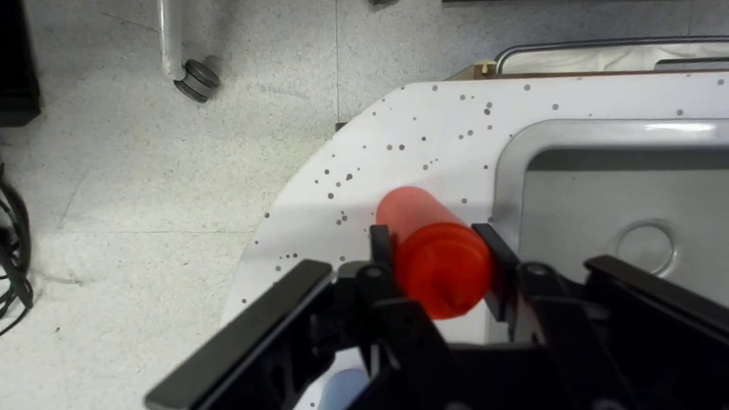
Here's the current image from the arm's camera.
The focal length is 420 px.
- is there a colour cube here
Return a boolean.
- false
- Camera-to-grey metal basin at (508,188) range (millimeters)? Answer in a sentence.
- The estimated depth of the grey metal basin at (508,188) from the camera is 218 millimeters.
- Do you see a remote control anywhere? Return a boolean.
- false
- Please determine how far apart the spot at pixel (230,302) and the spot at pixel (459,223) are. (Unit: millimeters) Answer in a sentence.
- The vector from the spot at pixel (230,302) to the spot at pixel (459,223) has a length of 153 millimeters.
